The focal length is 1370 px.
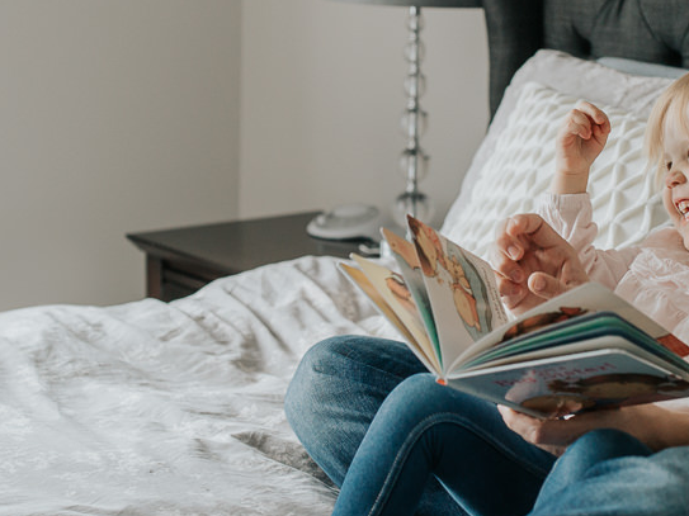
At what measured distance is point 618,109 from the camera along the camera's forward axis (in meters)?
1.91

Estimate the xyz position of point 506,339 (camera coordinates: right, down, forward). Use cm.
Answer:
(12, 6, 105)

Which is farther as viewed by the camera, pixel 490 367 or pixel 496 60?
pixel 496 60

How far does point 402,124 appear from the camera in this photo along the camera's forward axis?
298cm

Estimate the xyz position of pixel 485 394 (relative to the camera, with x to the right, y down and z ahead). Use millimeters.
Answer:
(116, 112, 1122)

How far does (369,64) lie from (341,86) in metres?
0.12

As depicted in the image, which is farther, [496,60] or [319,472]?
[496,60]

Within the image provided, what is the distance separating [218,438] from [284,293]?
58cm

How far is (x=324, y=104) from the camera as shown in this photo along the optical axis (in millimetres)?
3255

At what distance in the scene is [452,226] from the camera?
2056mm

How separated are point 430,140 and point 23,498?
1715mm

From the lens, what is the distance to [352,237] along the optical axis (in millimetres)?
2663

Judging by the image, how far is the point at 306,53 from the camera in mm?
3285

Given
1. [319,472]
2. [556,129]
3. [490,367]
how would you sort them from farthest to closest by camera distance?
[556,129], [319,472], [490,367]

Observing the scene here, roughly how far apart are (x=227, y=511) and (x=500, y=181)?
0.77 m

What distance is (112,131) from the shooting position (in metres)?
3.33

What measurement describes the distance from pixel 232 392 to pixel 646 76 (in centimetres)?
80

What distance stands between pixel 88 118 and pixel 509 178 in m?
1.61

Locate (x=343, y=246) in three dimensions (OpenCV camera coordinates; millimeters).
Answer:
(-1, -23, 2632)

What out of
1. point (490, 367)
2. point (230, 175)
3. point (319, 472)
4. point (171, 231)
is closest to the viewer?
point (490, 367)

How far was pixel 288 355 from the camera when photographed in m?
1.88

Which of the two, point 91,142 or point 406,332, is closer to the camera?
point 406,332

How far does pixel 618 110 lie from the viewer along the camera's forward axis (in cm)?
189
